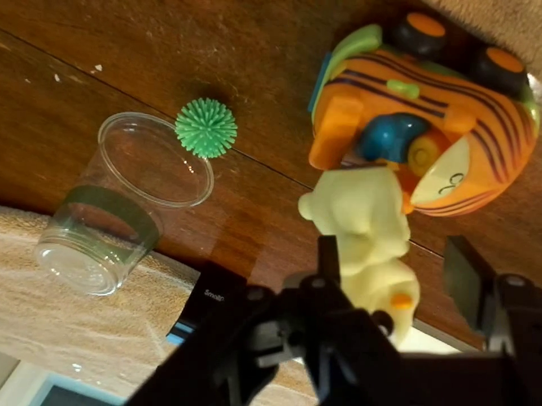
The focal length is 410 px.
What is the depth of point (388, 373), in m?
0.080
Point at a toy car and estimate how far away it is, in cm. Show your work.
Pixel: (424, 119)
Edge pixels: (320, 71), (525, 163)
Size in pixels = √((525 - 320)² + (163 - 71)²) = 225 px
True size ≈ 11.3 cm
Depth = focal length × true size / size in pixels = 410 × 11.3 / 225 = 20.6 cm
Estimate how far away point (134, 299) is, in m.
0.503
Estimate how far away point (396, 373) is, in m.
0.079
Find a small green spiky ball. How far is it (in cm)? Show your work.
Pixel: (205, 127)
Edge pixels: (179, 113), (232, 142)
Size in pixels = √((232 - 179)² + (142 - 113)²) = 60 px
True size ≈ 3.7 cm
Depth = focal length × true size / size in pixels = 410 × 3.7 / 60 = 25.3 cm
